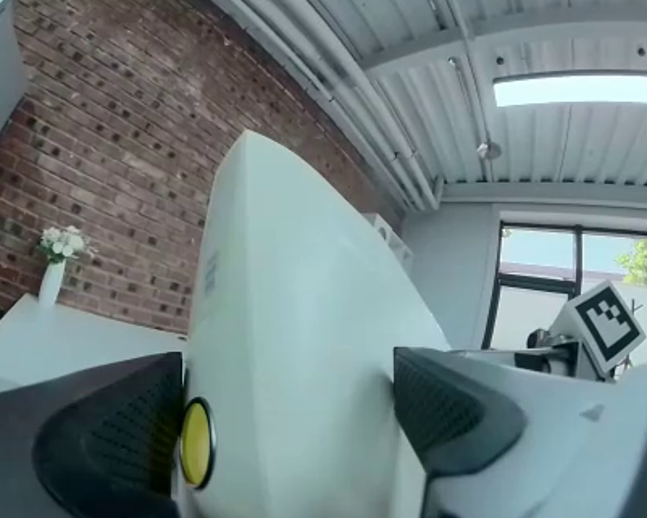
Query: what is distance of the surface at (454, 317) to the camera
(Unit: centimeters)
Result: I'd estimate 240.8 centimeters.
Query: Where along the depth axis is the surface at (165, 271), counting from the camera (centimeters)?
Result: Close to 103.6 centimeters.
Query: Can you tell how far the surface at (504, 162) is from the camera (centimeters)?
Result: Close to 215.9 centimeters.
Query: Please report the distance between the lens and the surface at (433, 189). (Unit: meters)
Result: 2.773 meters.
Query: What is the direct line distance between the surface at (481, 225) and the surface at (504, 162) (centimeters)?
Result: They're about 72.6 centimeters apart.
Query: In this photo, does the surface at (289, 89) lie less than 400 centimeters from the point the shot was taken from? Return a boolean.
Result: true
